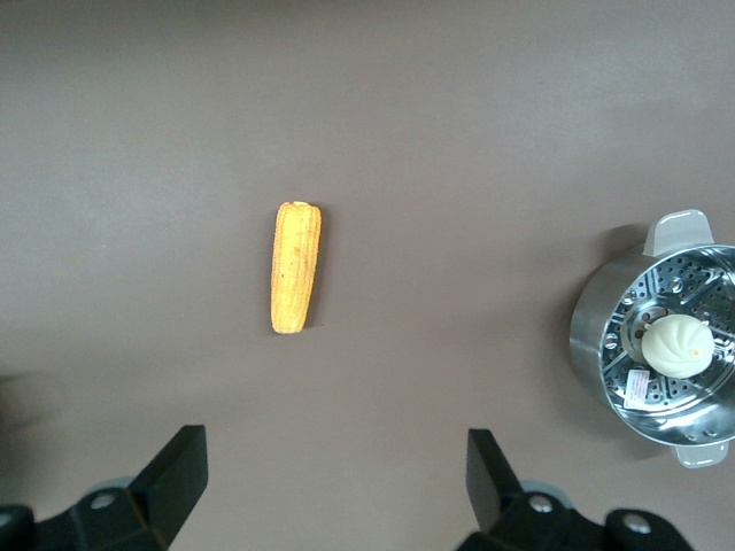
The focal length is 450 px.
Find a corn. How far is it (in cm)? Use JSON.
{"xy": [300, 218], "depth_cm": 50.0}
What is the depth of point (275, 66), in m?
0.513
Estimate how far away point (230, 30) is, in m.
0.506
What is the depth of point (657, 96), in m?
0.529
